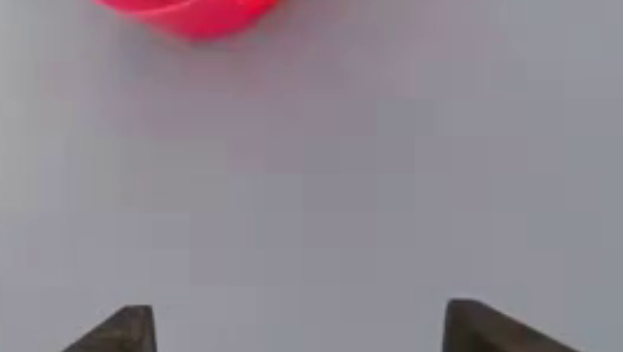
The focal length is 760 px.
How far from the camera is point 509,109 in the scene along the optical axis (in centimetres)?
29.6

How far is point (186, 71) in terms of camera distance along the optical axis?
36.7 centimetres

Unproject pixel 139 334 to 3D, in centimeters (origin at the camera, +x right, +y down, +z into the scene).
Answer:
(-2.1, 1.9, 9.1)

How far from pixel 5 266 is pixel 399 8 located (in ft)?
0.756

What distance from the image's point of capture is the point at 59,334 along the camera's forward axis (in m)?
0.348

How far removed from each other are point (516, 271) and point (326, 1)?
0.481ft

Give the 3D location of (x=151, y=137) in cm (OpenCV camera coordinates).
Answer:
(-7.8, -1.9, 36.3)

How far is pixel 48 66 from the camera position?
409 mm

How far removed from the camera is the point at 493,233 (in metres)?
0.283

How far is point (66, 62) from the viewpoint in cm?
40.3

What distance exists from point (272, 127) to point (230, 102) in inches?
1.10

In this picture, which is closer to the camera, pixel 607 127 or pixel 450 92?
pixel 607 127

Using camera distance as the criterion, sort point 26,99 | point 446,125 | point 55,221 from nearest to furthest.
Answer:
point 446,125, point 55,221, point 26,99

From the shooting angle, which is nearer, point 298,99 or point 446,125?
point 446,125

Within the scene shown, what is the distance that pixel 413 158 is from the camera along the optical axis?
1.001 feet

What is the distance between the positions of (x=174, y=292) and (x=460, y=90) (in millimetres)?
146

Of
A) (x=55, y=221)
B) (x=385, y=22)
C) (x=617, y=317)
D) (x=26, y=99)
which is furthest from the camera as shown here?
(x=26, y=99)

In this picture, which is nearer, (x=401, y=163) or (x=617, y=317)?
(x=617, y=317)

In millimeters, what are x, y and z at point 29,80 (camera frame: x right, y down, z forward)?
(-158, -53, 412)

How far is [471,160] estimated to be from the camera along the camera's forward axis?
0.295m

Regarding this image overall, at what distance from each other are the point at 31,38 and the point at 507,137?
0.892 ft

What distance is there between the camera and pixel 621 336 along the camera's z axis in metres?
0.256

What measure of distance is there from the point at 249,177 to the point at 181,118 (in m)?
0.051
